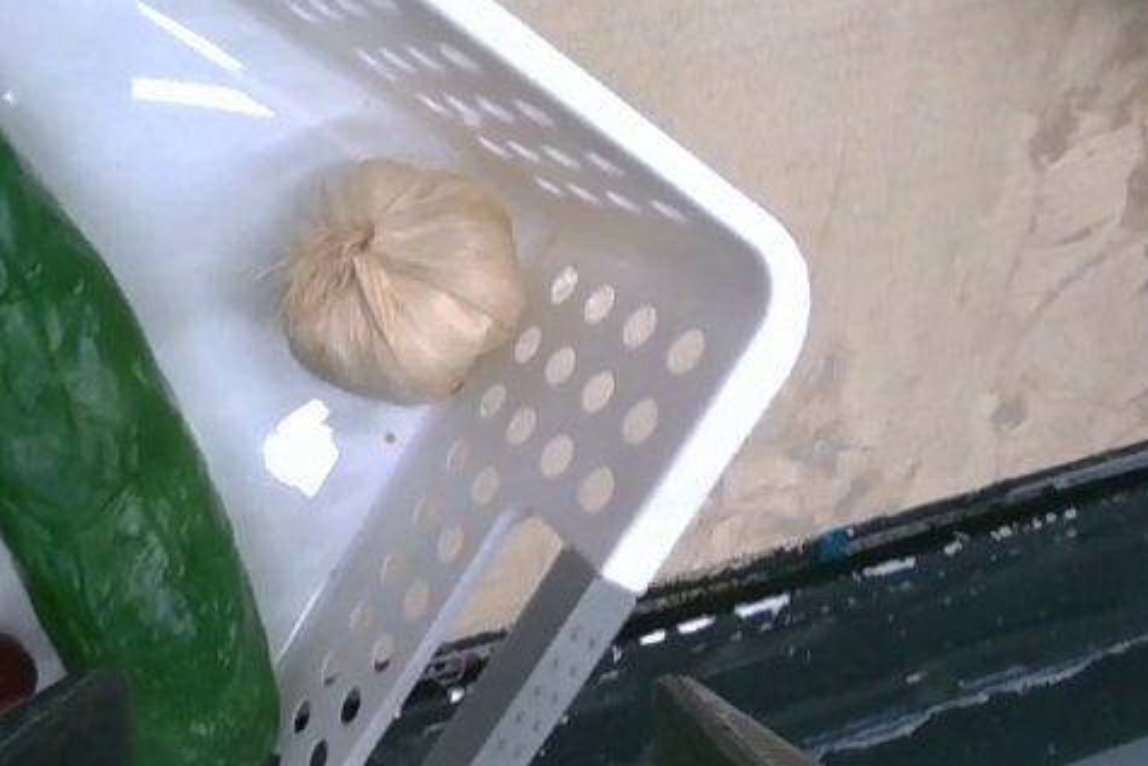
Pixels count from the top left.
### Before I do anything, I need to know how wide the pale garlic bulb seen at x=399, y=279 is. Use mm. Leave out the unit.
47

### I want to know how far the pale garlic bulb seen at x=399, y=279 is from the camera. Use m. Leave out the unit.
0.194

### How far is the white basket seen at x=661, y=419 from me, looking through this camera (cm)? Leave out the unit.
18.5

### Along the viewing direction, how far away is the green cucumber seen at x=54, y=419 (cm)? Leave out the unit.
18.4

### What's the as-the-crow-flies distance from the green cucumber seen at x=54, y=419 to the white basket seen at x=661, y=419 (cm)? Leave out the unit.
10.8

